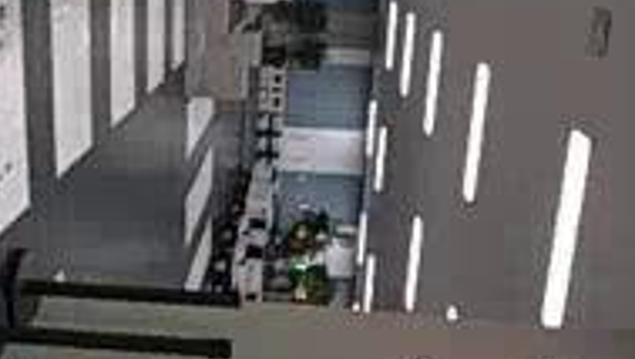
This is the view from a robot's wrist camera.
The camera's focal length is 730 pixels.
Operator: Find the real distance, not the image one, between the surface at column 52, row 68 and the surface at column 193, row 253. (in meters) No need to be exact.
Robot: 5.0 metres
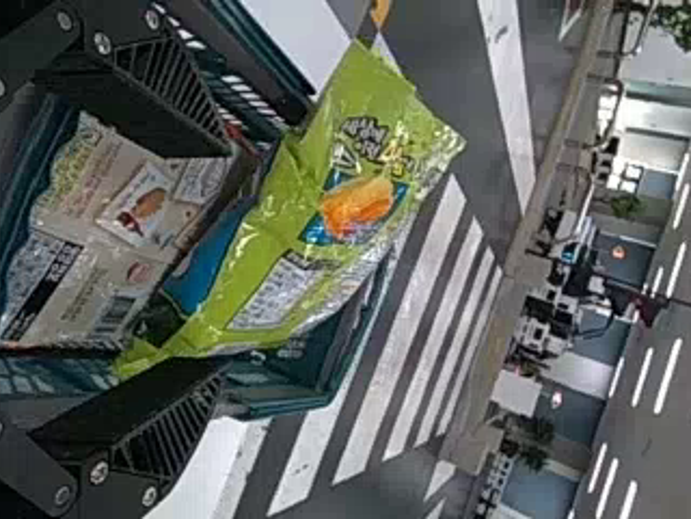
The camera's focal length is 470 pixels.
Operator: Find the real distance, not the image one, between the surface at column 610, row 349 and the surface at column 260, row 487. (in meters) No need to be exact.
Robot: 12.8 metres
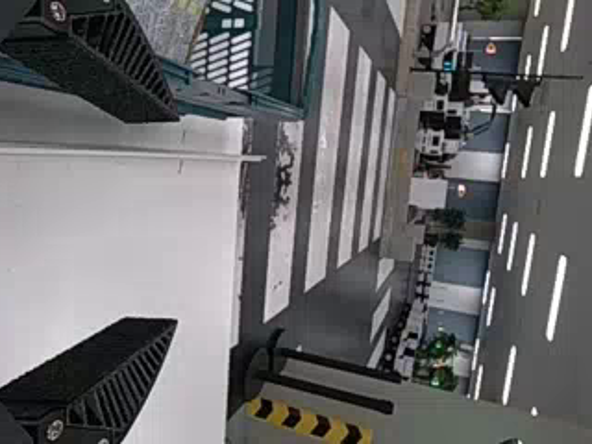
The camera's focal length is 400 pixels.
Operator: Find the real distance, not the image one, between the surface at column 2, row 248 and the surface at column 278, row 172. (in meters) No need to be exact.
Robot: 2.2 metres
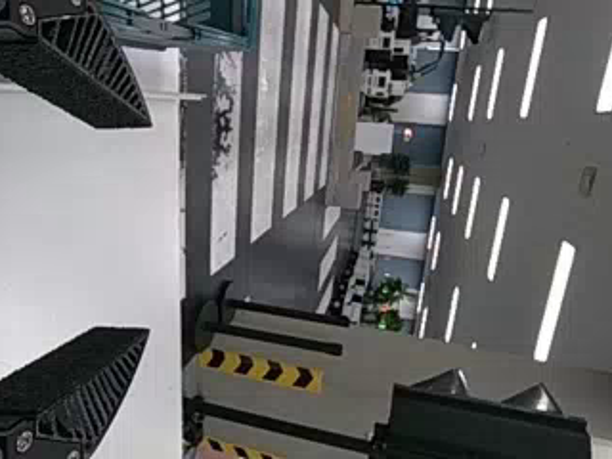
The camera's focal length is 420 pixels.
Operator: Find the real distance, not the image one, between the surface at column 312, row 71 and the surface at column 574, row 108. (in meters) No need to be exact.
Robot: 2.7 metres
